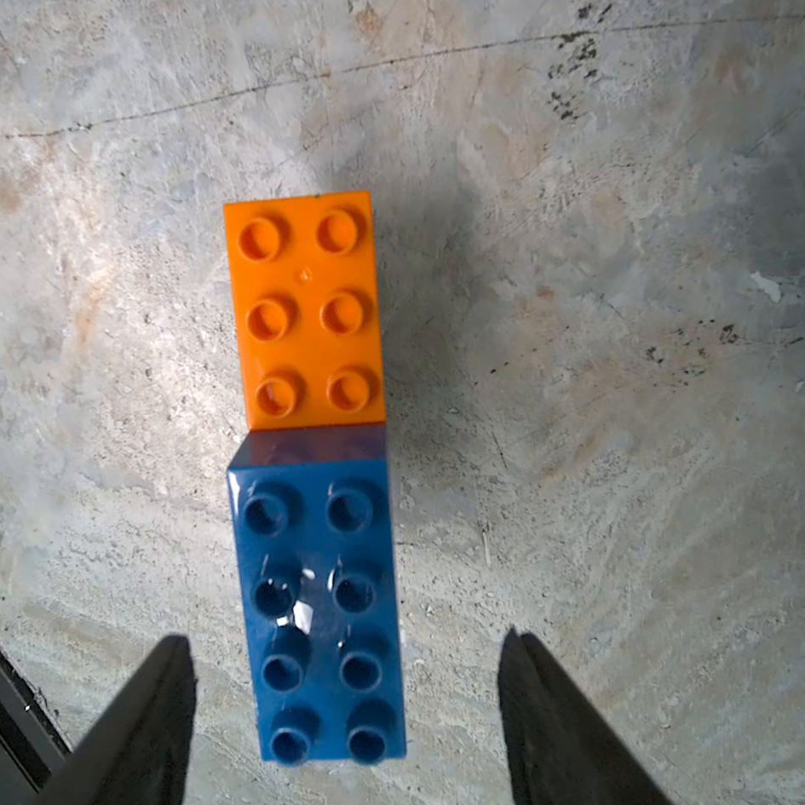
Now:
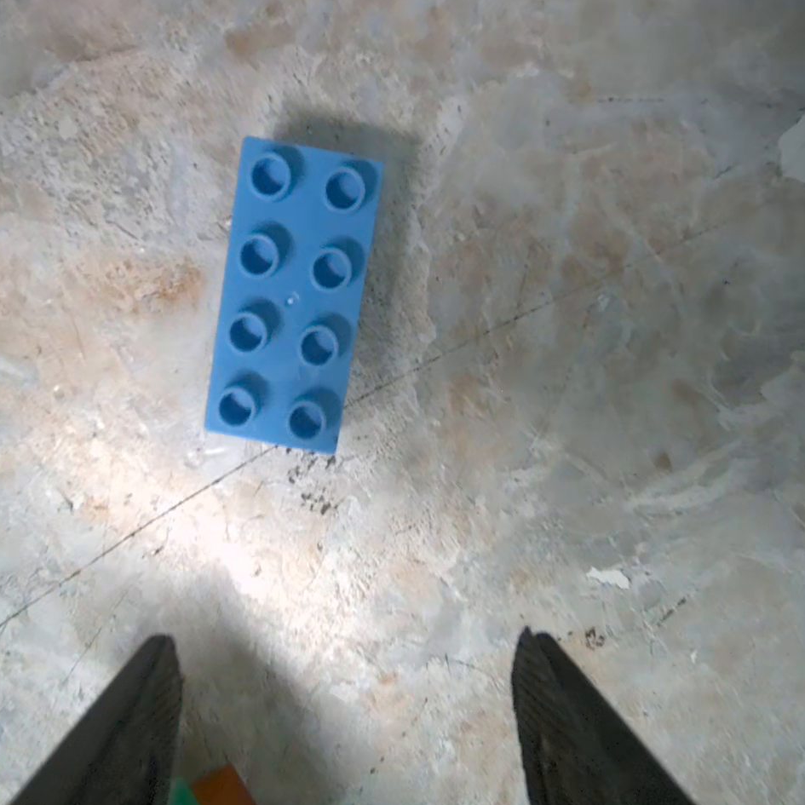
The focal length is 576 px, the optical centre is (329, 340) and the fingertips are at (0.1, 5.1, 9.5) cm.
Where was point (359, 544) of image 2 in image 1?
[578, 161]
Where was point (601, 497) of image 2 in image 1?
[795, 212]
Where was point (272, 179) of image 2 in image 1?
out of view
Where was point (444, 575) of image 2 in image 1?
[635, 221]
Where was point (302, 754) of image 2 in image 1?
[442, 330]
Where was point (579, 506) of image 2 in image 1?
[773, 211]
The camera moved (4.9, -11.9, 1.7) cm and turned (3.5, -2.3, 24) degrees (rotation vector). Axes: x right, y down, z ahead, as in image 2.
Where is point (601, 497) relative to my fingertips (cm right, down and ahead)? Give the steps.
In image 1: (795, 212)
Lens distortion: small
Corrected for the turn = (795, 212) rotated by (-3.5, 2.3, -24) degrees = (736, 60)
Parallax in y = 60 − 497 = -437 px
Pixels from centre = 60 − 340 = -280 px
Depth = (focal length × move down − pixels from centre × move ahead) ÷ parallax = (576 × (-11.9) − (-280) × 1.7) ÷ (-437) = (-6854.4 − (-476)) ÷ (-437) = -6378.4 ÷ (-437) = 14.6 cm
Right of the camera ≈ 6.9 cm
Down from the camera ≈ 3.7 cm
Offset = (right, down, depth) − fingertips = (6.9, 3.7, 14.6) − (0.1, 5.1, 9.5) = (6.8, -1.4, 5.1) cm
Between the fingers? no
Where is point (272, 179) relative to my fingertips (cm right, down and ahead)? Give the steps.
In image 1: out of view, so can't triangulate
Estimated depth ≈ 12.7 cm
Right of the camera ≈ -1.3 cm
Down from the camera ≈ -3.3 cm
Offset = (right, down, depth) − fingertips = (-1.3, -3.3, 12.7) − (0.1, 5.1, 9.5) = (-1.4, -8.4, 3.2) cm
Between the fingers? no
